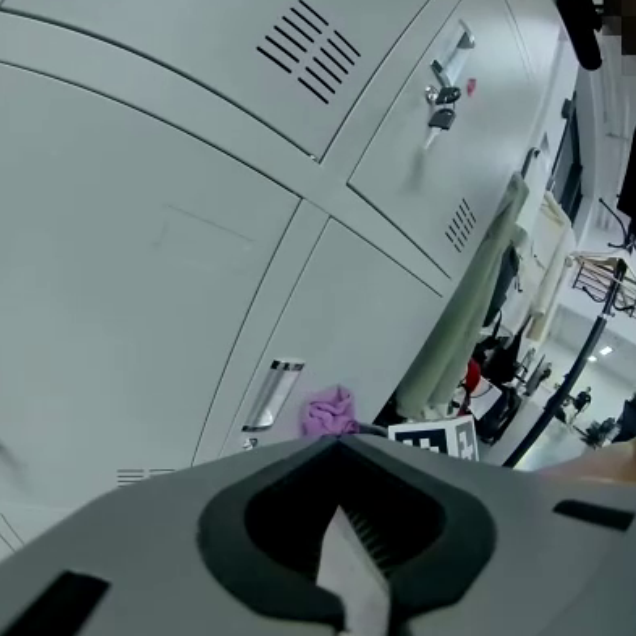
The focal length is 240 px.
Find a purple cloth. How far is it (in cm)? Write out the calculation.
Pixel: (326, 411)
Edges: (302, 413), (353, 408)
Size in pixels = sqrt((353 - 302)^2 + (413 - 408)^2) = 51 px
Real size: about 6.8 cm
Depth = focal length * real size / size in pixels = 240 * 6.8 / 51 = 32.0 cm
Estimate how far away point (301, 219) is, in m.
0.190
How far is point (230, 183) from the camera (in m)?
0.147
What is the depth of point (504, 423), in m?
1.607
